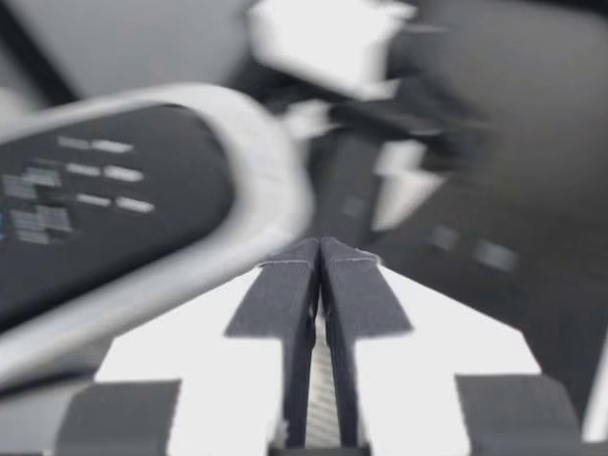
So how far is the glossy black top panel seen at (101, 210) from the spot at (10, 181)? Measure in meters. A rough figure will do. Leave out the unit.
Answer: 0.04
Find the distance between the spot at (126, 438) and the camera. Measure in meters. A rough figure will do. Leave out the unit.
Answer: 0.05
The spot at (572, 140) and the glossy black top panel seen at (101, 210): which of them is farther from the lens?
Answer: spot at (572, 140)
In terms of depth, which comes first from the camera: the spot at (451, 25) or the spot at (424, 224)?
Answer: spot at (424, 224)
